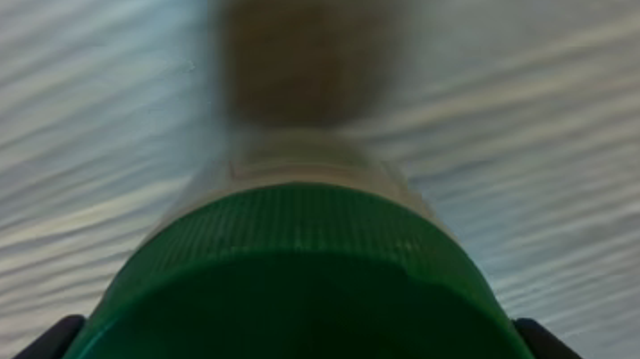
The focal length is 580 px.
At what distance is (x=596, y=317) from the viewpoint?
9.03 inches

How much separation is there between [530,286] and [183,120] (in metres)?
0.141

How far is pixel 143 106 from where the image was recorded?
0.187m

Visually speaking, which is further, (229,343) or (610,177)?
(610,177)

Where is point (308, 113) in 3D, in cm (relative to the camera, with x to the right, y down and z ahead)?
(-0.4, -2.2, 19.0)

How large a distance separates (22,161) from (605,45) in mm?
196

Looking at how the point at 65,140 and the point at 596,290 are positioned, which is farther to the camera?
the point at 596,290

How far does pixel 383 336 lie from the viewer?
2.63 inches

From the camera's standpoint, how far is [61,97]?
18.4 centimetres

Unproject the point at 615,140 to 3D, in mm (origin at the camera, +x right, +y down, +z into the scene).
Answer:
(102, -14, 199)

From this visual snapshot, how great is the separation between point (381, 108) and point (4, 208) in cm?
13.3

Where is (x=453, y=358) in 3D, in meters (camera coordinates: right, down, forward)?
(0.015, 0.020, 0.068)

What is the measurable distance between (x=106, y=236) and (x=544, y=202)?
0.156 meters

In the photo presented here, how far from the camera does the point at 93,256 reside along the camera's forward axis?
0.684ft

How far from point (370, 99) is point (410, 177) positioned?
32mm

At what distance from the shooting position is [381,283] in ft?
0.217

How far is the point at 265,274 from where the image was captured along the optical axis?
65 millimetres

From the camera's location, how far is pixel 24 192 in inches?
7.76

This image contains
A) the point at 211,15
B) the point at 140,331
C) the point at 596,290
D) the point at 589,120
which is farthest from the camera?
the point at 596,290

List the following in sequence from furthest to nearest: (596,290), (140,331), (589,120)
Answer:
(596,290) → (589,120) → (140,331)

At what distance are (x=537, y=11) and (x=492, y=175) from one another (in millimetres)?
57

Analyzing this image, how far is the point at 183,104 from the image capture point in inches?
7.36

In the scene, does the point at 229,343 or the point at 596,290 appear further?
the point at 596,290
